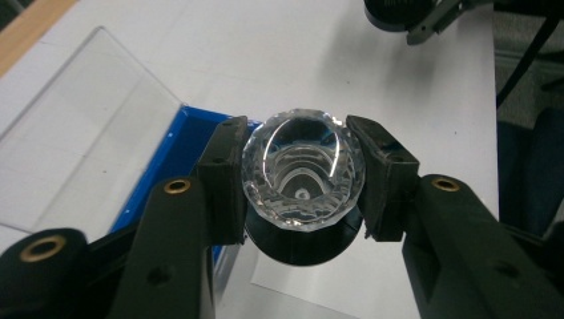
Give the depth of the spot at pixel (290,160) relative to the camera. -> ~9.9 cm
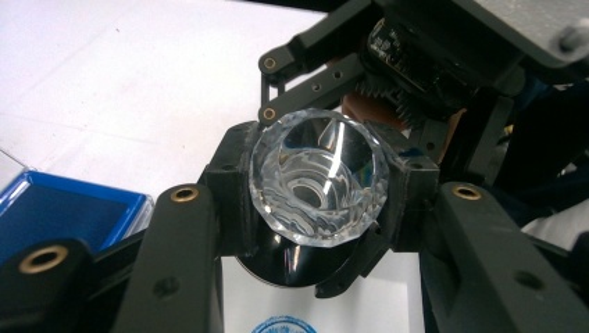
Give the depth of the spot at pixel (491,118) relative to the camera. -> ~11.7 cm
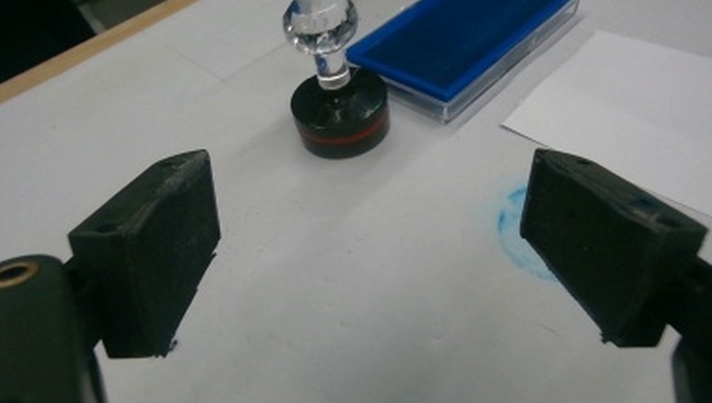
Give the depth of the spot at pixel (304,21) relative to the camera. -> ~17.5 cm
